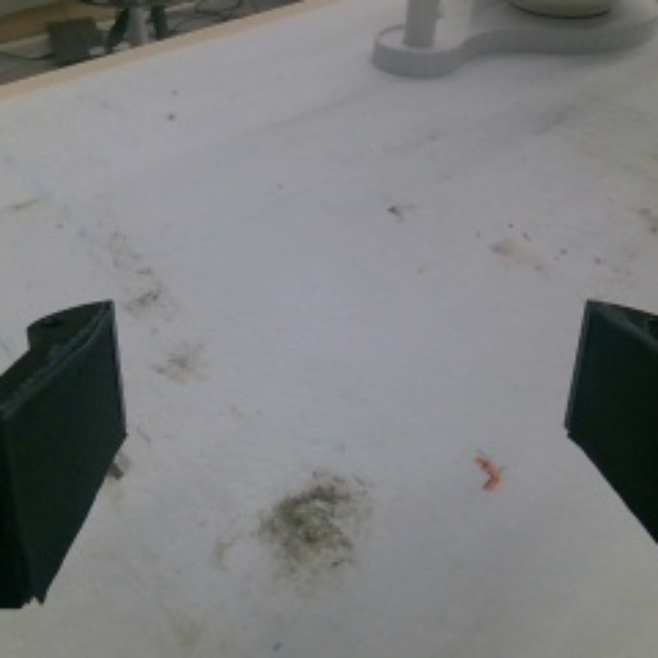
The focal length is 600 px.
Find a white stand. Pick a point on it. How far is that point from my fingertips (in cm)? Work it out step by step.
Where the fingertips would meet: at (344, 368), depth ≈ 11.4 cm
White stand: at (423, 47), depth ≈ 38.8 cm
Forward = object depth - fingertip depth = 38.8 - 11.4 = 27.4 cm
Right of the fingertips ≈ 7.5 cm
Down from the fingertips ≈ -19.2 cm
Straight-line distance = √(forward² + right² + down²) = √(27.4² + 7.5² + (-19.2)²) = 34.3 cm
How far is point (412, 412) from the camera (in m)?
0.19
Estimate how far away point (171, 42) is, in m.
0.44
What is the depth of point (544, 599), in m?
0.15
